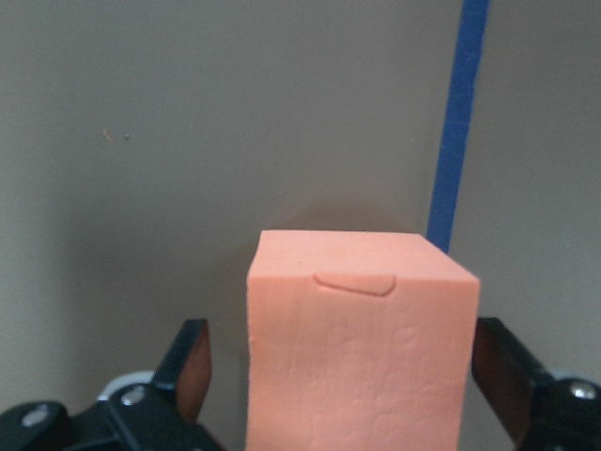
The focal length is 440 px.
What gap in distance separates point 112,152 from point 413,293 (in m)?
0.121

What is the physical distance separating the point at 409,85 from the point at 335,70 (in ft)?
0.092

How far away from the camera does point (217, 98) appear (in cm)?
16.1

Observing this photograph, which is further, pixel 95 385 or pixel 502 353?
pixel 95 385

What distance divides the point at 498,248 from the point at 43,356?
18.9 cm

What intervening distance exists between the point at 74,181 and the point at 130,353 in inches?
2.84

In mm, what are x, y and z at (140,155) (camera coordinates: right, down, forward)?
(-63, -26, 164)

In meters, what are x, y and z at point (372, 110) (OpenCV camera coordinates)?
(0.024, -0.042, 0.164)

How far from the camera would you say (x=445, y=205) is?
0.561ft

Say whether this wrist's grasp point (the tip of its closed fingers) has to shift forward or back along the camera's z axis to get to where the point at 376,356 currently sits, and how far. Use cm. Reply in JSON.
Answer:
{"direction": "back", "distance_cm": 4.3}

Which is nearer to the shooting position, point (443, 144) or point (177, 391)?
point (177, 391)

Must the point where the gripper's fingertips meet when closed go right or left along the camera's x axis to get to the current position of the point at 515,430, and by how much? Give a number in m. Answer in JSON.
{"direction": "right", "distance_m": 0.042}

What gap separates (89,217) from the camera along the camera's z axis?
0.168 metres

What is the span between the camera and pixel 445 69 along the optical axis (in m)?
0.161

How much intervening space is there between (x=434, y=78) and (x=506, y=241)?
0.070m

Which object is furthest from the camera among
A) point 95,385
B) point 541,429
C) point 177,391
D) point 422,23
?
point 95,385

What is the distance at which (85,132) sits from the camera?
0.533 feet

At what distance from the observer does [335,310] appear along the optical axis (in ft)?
0.375

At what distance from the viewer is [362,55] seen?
6.29 inches

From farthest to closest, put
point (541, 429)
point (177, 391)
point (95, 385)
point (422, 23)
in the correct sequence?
point (95, 385) → point (422, 23) → point (177, 391) → point (541, 429)

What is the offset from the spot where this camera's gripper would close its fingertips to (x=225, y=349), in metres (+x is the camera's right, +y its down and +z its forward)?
(-0.045, 0.013, 0.021)

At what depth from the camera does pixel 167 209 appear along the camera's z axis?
0.554 ft

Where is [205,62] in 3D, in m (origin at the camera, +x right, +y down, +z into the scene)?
(-0.037, -0.058, 0.159)

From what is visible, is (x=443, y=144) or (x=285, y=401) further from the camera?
(x=443, y=144)

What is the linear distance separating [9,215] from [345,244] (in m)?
0.129

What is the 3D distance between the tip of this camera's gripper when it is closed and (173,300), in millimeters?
68

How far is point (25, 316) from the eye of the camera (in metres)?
0.175
